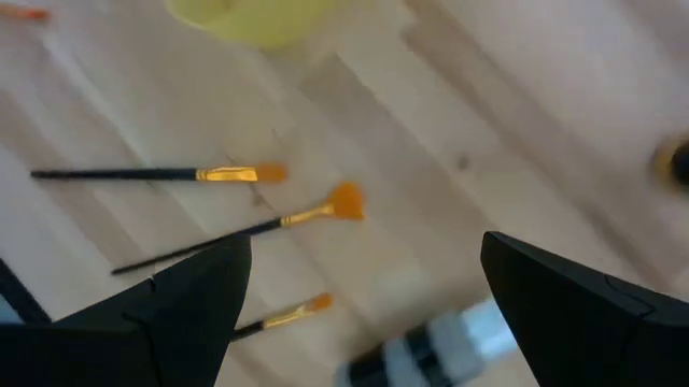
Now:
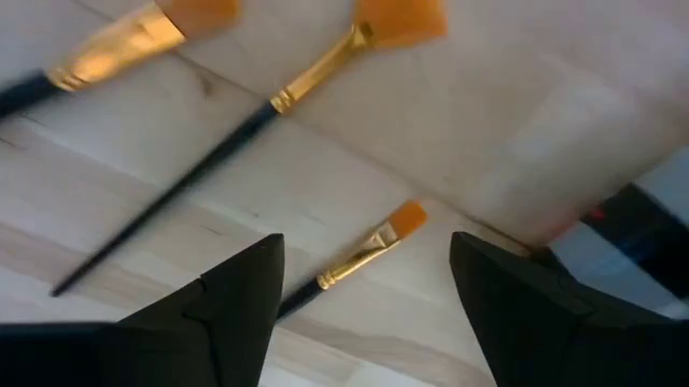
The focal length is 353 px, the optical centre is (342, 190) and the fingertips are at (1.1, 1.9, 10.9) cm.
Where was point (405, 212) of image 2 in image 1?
[322, 297]
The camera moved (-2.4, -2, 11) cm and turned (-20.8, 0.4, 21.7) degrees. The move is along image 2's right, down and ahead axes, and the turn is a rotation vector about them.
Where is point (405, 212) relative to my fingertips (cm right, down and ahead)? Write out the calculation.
Same point in image 1: (322, 297)
Lens distortion: small
With the camera's turn undone = (322, 297) rotated by (20.8, -0.4, -21.7) degrees = (336, 169)
Disparity in x = 336 - 405 = -69 px
Pixels from centre = 336 - 342 = -6 px
Depth = (focal length × move right - pixels from centre × move ahead) / disparity = (353 × (-2.4) - (-6) × 11) / (-69) = (-847.2 - (-66)) / (-69) = -781.2 / (-69) = 11.3 cm
Right of the camera = (x - centre x) × depth / focal length = (405 - 342) × 11.3 / 353 = 2.0 cm
Down from the camera = (y - centre y) × depth / focal length = (212 - 190) × 11.3 / 353 = 0.7 cm
From the fingertips = (right, down, depth) - fingertips = (2.0, 0.7, 11.3) - (1.1, 1.9, 10.9) = (0.9, -1.2, 0.4) cm
Would closing now pinch that exact spot? maybe
